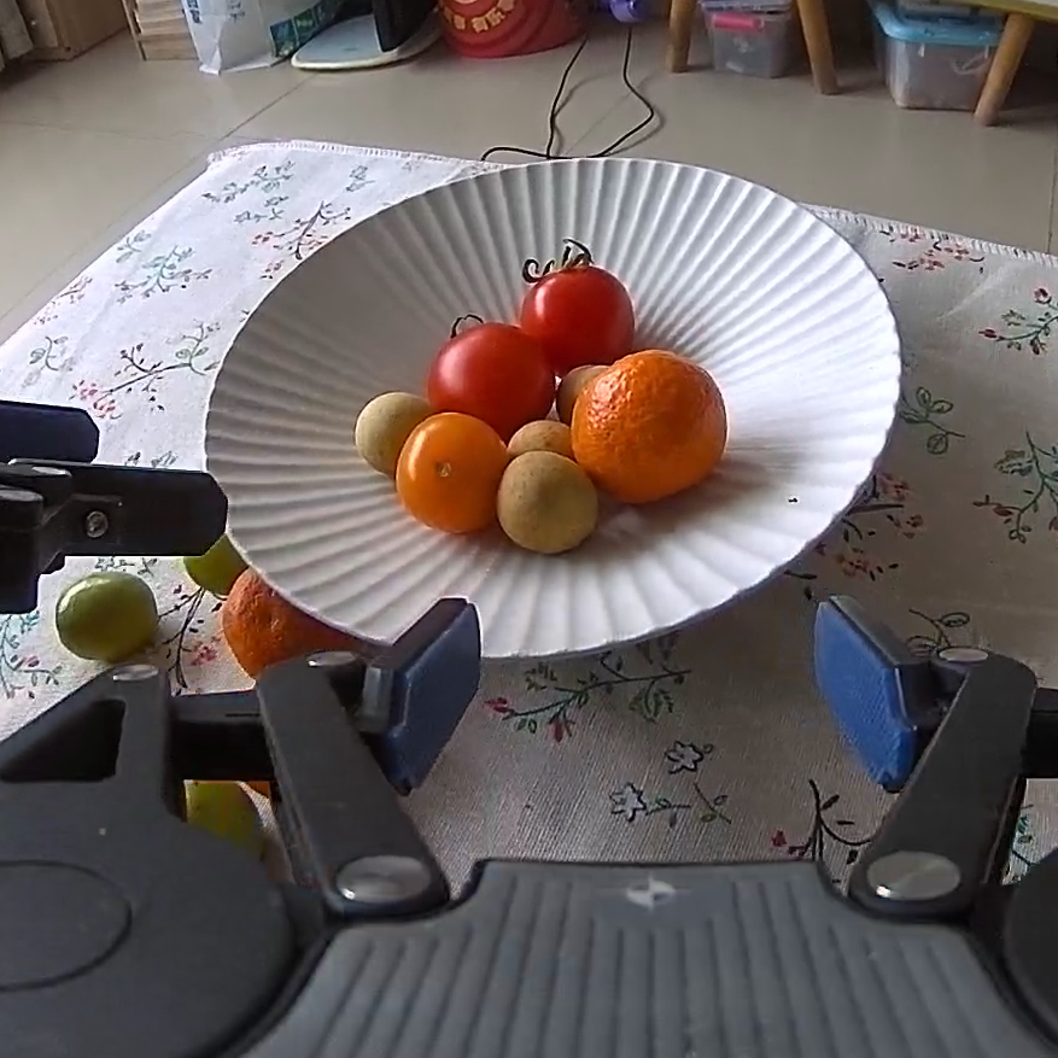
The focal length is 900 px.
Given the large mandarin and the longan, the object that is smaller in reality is the longan.
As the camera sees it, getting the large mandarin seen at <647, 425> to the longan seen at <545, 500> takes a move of 2.5 cm left, 1.8 cm down and 0.3 cm back.
